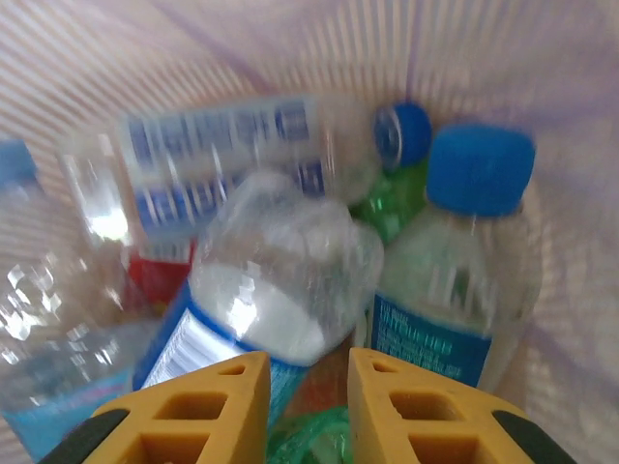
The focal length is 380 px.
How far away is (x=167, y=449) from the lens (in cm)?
6.0

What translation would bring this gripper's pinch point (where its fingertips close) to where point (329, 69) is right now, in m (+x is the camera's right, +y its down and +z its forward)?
(0.009, -0.106, 0.078)

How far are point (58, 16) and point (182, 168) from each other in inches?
2.93

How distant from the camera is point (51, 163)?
18.6cm

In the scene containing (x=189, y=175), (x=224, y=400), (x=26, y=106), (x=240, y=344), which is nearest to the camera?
(x=224, y=400)

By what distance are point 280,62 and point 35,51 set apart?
10.0cm

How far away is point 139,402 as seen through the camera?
0.217ft

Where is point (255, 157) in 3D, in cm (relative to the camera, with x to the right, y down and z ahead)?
(-1.9, -2.7, 14.4)

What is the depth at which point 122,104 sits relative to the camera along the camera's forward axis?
0.636ft

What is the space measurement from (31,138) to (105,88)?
0.043 metres

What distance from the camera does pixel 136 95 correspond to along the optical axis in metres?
0.190

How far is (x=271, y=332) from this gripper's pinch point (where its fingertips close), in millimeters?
23

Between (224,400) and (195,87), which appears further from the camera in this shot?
(195,87)

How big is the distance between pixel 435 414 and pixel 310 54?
0.480 ft

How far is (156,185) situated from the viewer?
141 millimetres

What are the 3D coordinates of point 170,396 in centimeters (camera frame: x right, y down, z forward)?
(-2.5, 3.0, 6.9)

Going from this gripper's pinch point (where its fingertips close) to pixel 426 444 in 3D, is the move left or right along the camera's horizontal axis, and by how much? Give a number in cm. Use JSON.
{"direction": "right", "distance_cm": 1.8}

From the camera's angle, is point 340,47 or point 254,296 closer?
point 254,296

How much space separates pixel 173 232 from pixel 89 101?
0.093 metres

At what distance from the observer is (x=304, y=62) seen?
6.67 inches

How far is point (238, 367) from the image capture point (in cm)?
8.1

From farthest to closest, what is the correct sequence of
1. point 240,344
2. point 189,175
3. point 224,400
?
point 189,175
point 240,344
point 224,400

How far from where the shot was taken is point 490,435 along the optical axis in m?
0.057

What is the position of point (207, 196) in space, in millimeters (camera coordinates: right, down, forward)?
(-38, -12, 144)

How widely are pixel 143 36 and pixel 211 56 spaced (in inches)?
1.09

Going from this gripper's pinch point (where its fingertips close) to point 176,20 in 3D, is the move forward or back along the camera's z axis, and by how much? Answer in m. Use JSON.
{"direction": "forward", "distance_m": 0.053}
